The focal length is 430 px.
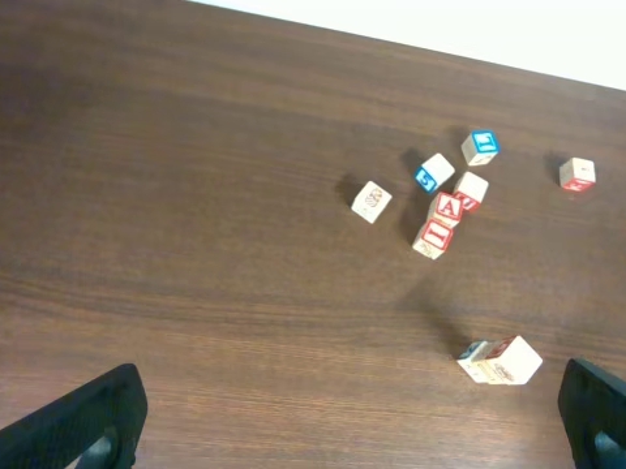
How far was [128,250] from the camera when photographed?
45.1 cm

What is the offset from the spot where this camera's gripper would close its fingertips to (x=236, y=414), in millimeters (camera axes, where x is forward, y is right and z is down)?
(308, -79, 135)

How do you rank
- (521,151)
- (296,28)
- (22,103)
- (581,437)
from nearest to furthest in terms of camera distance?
(581,437)
(22,103)
(521,151)
(296,28)

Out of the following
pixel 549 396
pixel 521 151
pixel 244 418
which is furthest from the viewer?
pixel 521 151

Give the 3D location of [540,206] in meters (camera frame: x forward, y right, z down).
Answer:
(0.520, 0.295, -0.036)

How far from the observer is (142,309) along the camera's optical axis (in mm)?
431

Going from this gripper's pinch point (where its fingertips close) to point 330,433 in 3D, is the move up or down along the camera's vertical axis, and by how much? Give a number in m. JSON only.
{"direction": "down", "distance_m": 0.157}

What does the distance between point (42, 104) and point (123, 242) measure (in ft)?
0.638

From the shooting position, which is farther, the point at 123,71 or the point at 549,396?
the point at 123,71

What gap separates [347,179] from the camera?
0.507m

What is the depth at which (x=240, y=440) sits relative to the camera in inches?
15.59

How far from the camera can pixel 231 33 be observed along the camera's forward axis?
569 millimetres

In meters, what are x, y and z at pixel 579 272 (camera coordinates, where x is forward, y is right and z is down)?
(0.491, 0.330, 0.048)

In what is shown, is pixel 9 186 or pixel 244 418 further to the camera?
pixel 9 186

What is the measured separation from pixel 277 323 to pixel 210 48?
1.189 feet

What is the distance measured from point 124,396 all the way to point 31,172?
468 mm

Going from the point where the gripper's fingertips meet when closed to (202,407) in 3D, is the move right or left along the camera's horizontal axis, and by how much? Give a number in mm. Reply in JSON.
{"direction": "left", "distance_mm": 110}

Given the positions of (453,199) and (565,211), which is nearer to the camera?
(453,199)

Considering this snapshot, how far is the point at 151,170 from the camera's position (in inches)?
19.16

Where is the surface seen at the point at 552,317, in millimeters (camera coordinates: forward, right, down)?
(466, 279, 97)

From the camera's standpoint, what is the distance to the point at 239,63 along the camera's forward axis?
0.552 metres

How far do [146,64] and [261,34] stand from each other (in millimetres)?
151

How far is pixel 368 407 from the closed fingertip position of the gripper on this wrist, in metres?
0.352

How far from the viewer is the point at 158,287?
440 millimetres

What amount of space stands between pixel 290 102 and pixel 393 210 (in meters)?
0.190

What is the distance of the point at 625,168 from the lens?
0.557 meters

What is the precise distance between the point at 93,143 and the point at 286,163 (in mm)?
212
